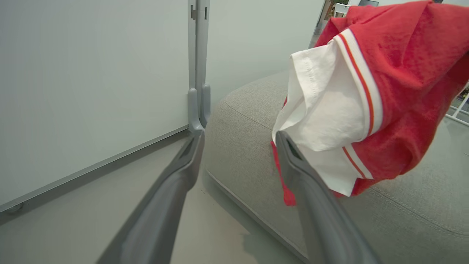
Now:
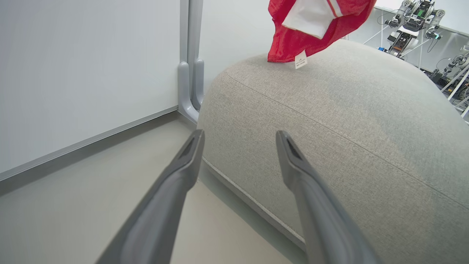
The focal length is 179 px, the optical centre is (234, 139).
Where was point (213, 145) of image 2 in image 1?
[215, 160]
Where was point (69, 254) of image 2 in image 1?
[96, 252]
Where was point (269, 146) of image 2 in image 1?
[258, 163]
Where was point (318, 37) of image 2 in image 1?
moved
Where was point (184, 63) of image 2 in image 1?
[193, 89]
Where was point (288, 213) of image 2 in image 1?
[278, 220]
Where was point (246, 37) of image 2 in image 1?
[249, 61]
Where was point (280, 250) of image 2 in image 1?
[277, 255]
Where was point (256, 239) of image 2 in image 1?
[255, 245]
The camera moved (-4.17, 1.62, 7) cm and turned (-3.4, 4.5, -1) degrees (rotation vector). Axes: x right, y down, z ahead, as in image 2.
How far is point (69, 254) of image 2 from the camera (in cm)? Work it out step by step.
Same point in image 1: (96, 252)
Lens distortion: too large to triangulate
Estimated depth ≈ 34.7 cm
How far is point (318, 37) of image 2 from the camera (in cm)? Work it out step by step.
Same point in image 1: it moved, so can't triangulate
Estimated depth ≈ 31.8 cm
